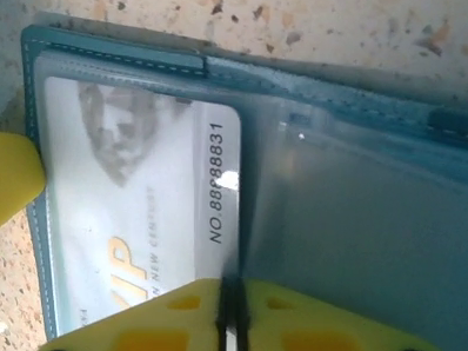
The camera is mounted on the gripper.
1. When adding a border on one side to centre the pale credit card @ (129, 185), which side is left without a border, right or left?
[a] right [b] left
a
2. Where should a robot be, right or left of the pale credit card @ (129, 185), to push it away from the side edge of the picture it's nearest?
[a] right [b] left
b
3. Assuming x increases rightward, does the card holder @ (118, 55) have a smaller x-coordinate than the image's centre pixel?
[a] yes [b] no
a
